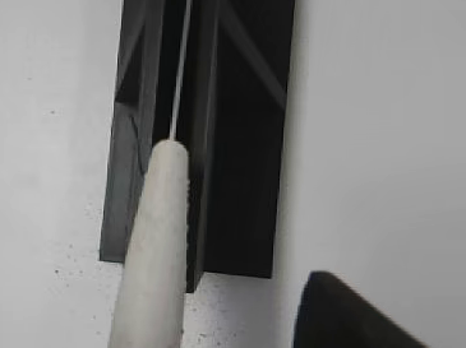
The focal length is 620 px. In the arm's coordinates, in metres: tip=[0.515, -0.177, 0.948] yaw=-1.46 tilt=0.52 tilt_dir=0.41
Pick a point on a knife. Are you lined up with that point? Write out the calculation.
Knife: pixel (143, 335)
Spot straight below the gripper: (156, 313)
Offset right in the picture ≈ -0.003 m
Offset up in the picture ≈ -0.005 m
Picture right, in the arm's axes = (cos(yaw), sin(yaw)) = (cos(-1.46), sin(-1.46)) = (0.111, -0.994)
Picture up, in the arm's axes = (-sin(yaw), cos(yaw)) = (0.994, 0.111)
Move = offset right × picture right + offset up × picture up = -0.003 × (0.111, -0.994) + (-0.005) × (0.994, 0.111) = (-0.005, 0.002) m
New position = tip + move = (0.515, -0.177) + (-0.005, 0.002) = (0.510, -0.175) m
Length of the move = √((-0.005)² + 0.002²) = 0.005 m
Lined up (within 0.02 m)? 0.005 < 0.02, so yes
